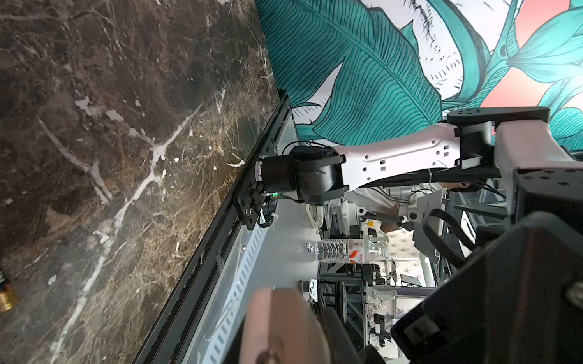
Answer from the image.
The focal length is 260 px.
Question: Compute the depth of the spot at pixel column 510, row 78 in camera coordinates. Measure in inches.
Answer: 23.0

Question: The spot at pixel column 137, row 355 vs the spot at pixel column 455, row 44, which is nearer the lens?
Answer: spot at pixel column 137, row 355

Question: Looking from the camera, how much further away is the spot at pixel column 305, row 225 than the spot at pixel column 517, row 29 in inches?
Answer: 9.3

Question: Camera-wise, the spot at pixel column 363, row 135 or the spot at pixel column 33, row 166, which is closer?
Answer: spot at pixel column 33, row 166

